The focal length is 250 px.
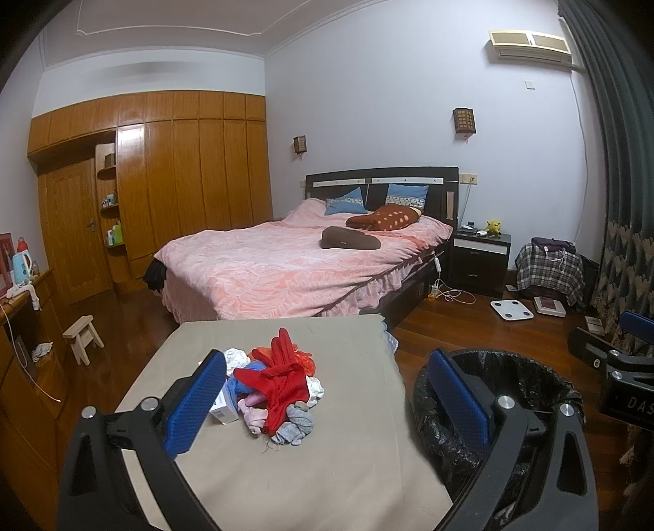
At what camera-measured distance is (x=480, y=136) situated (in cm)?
164.8

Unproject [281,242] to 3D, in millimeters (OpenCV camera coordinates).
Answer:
(-292, -231, 1571)

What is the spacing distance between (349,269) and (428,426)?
0.866 meters

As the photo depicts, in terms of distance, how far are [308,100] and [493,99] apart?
7.518 ft

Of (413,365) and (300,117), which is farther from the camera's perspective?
(300,117)

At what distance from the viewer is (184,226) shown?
2802 mm

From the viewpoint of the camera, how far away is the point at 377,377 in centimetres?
43.9

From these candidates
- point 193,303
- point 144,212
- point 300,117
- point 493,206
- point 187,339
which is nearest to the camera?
point 187,339

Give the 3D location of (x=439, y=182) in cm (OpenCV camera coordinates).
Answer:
(103.3, -87.9, 201.7)

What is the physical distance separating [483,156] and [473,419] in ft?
7.822

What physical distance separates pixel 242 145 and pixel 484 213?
3227mm

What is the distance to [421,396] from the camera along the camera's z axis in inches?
13.44

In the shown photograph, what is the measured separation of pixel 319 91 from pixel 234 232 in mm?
2188

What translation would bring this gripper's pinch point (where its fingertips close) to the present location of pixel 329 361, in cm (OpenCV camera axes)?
(0.6, 13.6, 36.7)

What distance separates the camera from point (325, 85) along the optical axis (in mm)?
2473

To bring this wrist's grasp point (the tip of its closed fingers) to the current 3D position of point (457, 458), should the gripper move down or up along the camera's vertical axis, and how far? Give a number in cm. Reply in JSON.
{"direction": "down", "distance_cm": 18.7}

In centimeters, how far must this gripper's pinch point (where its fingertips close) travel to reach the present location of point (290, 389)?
26.0

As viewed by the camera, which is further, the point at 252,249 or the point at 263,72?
the point at 263,72

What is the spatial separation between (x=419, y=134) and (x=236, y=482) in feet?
8.680

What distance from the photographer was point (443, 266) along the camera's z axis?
191.9cm

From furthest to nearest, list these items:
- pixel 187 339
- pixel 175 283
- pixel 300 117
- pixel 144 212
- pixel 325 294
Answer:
1. pixel 300 117
2. pixel 144 212
3. pixel 175 283
4. pixel 325 294
5. pixel 187 339

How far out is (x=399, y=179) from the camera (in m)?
2.273

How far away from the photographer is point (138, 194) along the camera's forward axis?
223.5 centimetres

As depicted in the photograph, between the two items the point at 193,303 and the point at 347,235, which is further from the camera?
the point at 347,235

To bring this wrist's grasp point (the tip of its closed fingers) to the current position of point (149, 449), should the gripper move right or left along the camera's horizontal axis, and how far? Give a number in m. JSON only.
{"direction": "left", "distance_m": 0.050}

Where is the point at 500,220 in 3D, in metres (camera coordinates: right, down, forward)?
(1.518, -0.507, 1.771)

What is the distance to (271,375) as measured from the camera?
0.356 meters
